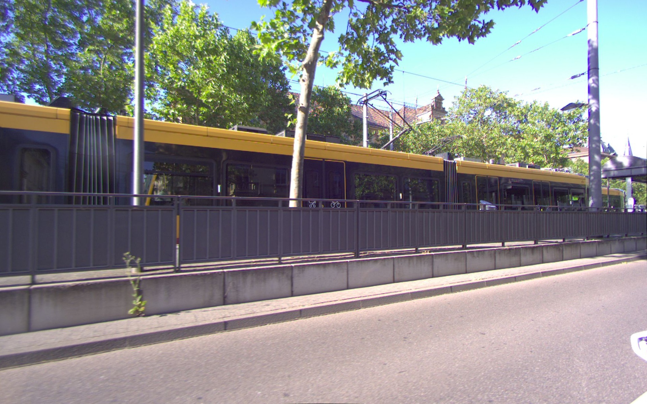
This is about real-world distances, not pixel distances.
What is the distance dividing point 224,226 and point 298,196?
67.9 inches

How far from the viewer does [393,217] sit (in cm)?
617

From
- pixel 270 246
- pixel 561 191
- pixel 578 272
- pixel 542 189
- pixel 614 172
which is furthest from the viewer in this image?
pixel 561 191

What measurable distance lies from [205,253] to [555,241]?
29.4ft

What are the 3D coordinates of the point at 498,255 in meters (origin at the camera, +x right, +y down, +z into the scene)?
(3.94, 1.12, 7.57)

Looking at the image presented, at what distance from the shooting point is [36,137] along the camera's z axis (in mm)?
6462

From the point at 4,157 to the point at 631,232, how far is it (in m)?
19.2

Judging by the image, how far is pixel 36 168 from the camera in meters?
6.46

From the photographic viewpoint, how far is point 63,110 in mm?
6728

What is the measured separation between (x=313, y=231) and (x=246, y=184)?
636 cm

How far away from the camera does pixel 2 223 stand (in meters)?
3.43

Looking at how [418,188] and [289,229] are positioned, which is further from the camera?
[418,188]

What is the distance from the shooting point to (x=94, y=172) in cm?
692

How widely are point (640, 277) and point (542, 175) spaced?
989cm

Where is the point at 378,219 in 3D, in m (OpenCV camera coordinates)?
(0.94, 0.25, 5.94)

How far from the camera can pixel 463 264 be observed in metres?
6.95

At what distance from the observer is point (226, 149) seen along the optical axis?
8.38 m

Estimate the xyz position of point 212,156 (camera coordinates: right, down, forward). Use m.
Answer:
(-2.79, -1.13, 8.18)

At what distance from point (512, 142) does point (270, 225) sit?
41.8 metres

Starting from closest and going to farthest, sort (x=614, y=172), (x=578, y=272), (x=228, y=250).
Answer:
(x=228, y=250), (x=578, y=272), (x=614, y=172)

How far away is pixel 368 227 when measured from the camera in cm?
584

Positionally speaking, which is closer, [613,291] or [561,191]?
[613,291]

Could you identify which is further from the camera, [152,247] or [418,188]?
[418,188]
